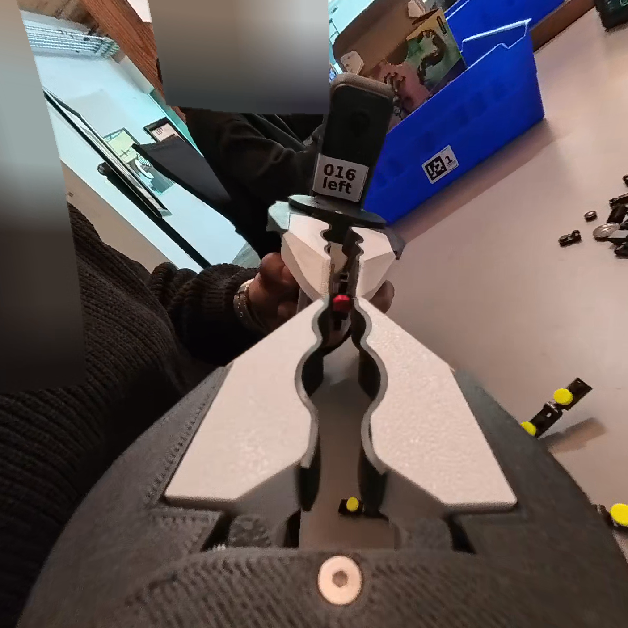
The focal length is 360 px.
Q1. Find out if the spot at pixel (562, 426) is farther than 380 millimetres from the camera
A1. Nope.

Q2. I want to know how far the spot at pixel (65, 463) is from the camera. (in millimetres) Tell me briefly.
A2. The camera is separated from the spot at pixel (65, 463) by 200 millimetres.

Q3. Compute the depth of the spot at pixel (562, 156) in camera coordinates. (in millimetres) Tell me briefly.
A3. From the viewpoint of this photo, the spot at pixel (562, 156) is 348 millimetres away.

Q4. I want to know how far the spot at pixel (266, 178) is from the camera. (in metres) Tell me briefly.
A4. The spot at pixel (266, 178) is at a depth of 0.88 metres.

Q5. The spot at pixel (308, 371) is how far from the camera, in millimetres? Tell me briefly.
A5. Seen from the camera, the spot at pixel (308, 371) lies at a depth of 99 millimetres.

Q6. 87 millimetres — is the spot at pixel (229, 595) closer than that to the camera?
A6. Yep.

